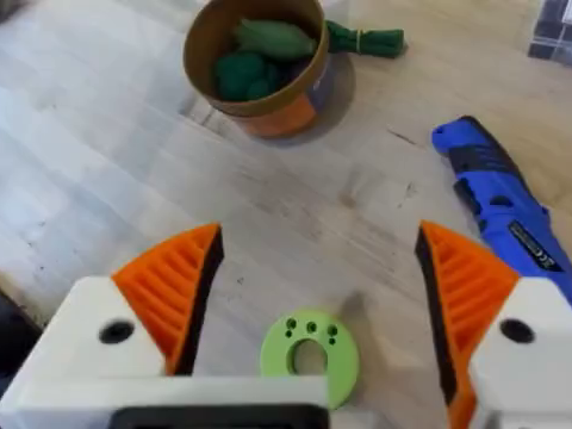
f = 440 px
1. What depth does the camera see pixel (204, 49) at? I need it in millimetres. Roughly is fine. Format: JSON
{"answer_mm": 430}
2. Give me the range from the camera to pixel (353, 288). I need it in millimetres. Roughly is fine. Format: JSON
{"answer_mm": 404}
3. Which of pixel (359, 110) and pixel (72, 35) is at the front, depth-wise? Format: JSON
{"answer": "pixel (359, 110)"}
